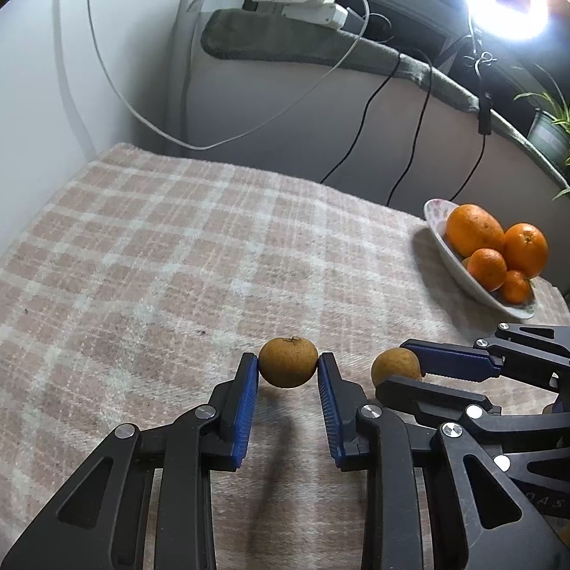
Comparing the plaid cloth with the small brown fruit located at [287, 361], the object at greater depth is the plaid cloth.
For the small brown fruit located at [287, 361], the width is 2.5 cm.
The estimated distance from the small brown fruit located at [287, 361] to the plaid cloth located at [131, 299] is 10.0 cm.
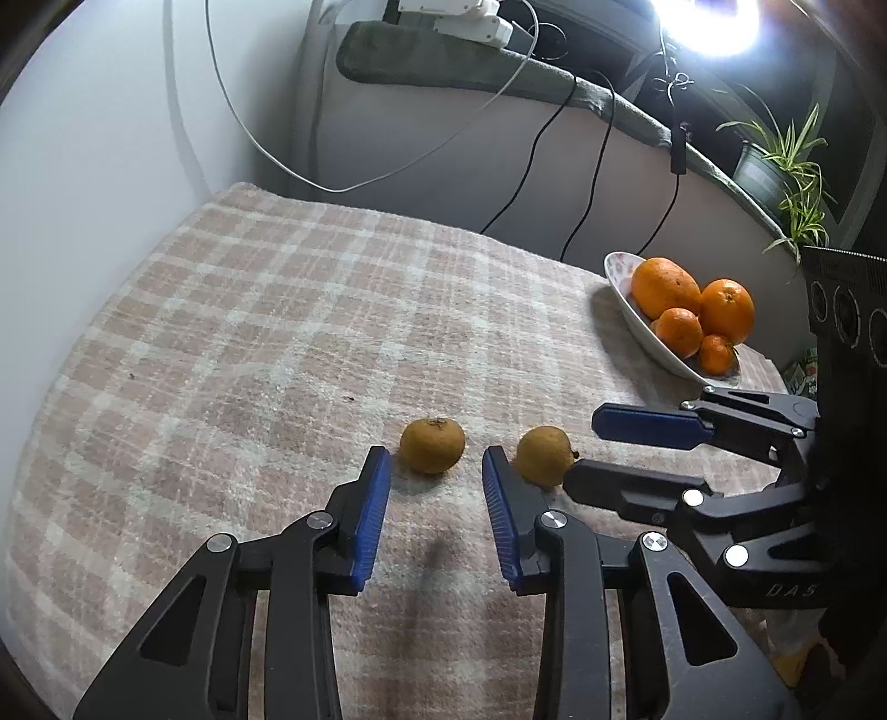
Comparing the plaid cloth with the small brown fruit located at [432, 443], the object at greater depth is the plaid cloth.
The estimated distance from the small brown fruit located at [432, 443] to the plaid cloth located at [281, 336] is 10.1 cm.
